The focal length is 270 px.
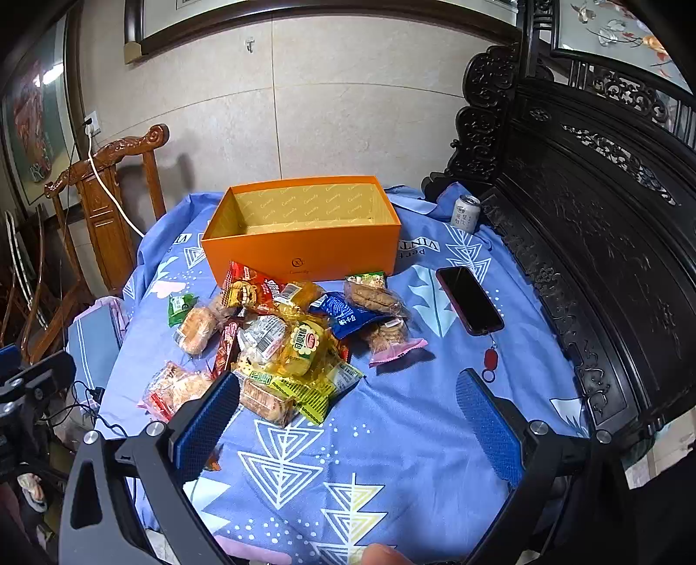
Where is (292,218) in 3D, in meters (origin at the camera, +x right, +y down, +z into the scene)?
(-0.137, -0.186, 0.615)

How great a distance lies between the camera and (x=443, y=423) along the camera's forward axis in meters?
0.31

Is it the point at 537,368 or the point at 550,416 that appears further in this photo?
the point at 537,368

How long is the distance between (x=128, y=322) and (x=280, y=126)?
731 millimetres

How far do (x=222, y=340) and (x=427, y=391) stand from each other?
0.31 m

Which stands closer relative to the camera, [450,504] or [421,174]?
[450,504]

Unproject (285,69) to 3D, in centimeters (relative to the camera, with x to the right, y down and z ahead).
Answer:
(-15.2, -54.2, 45.5)

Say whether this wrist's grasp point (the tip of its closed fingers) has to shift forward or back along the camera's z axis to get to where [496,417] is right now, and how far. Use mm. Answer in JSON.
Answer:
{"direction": "back", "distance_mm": 54}

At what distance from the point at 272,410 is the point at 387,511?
188 millimetres

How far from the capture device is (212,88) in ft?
1.52

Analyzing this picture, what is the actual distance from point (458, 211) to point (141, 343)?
73.2 centimetres

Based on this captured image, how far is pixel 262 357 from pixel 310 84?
612 millimetres

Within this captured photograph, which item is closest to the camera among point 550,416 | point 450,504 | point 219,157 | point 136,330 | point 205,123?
point 450,504

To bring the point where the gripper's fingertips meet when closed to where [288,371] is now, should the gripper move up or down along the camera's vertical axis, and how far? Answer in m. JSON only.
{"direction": "down", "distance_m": 0.056}

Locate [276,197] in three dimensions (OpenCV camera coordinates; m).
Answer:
(-0.168, -0.225, 0.571)

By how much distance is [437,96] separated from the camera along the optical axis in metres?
0.51

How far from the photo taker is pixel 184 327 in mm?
367

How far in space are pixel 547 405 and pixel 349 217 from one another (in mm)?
577

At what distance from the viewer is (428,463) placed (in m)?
0.28

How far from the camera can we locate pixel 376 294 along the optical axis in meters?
0.38

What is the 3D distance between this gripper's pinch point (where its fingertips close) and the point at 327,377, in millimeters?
214

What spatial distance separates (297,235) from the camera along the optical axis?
1.338 ft

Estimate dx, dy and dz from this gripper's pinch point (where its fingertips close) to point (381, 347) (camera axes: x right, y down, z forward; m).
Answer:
(0.042, 0.032, 0.228)

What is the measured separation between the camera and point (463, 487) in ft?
0.81

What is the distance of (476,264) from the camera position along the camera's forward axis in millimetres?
533

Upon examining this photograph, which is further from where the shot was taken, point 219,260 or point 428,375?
point 219,260

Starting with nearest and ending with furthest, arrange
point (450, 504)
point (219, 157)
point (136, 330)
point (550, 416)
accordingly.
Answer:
1. point (450, 504)
2. point (550, 416)
3. point (136, 330)
4. point (219, 157)
